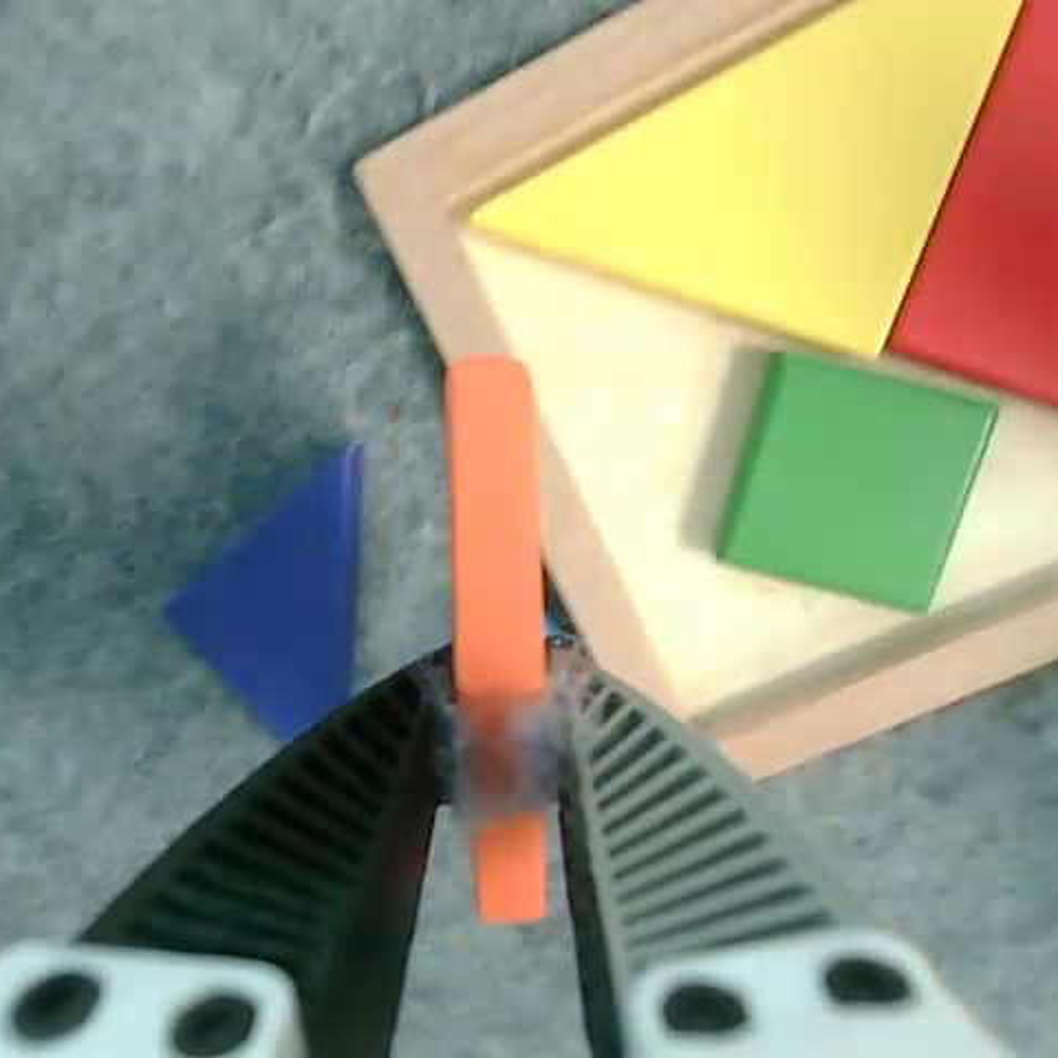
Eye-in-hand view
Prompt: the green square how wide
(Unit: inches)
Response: 1.4

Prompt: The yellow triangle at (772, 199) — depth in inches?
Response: 6.0

